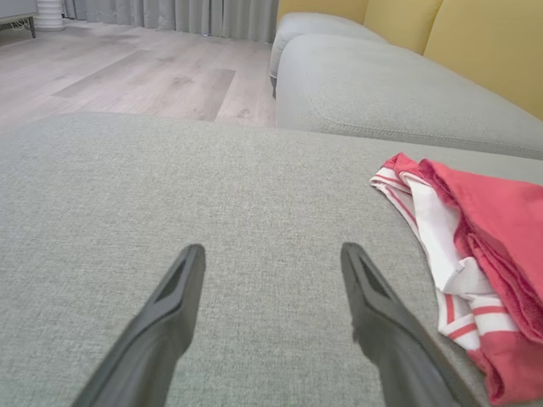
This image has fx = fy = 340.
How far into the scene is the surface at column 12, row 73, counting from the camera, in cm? Roughly 170.4 cm from the viewpoint.
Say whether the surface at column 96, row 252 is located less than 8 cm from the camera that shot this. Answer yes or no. no
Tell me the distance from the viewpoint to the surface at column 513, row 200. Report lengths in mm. 222 mm from the camera.
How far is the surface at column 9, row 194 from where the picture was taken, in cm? 24.4 cm from the camera.
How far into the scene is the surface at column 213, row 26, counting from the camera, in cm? Close to 338.5 cm.
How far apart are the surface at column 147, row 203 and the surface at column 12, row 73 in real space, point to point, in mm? About 2007 mm.
